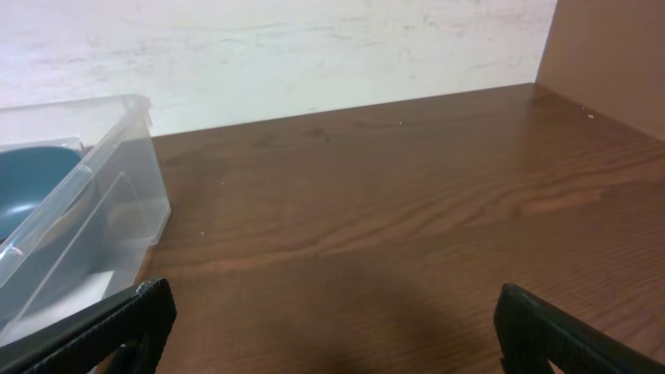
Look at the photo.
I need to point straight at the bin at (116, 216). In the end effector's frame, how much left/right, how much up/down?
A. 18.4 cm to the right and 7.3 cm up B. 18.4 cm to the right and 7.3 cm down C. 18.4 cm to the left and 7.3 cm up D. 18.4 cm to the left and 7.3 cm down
D

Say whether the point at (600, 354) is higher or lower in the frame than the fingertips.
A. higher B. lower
B

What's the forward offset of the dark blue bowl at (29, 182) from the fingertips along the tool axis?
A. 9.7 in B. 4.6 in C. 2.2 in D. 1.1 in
A

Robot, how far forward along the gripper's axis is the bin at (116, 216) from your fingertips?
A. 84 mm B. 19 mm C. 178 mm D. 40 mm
C

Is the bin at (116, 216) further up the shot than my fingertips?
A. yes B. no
A

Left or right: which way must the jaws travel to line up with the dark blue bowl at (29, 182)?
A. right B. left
B

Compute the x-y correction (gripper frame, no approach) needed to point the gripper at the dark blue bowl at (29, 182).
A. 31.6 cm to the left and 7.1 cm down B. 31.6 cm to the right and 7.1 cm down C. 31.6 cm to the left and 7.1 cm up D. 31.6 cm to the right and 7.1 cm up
A

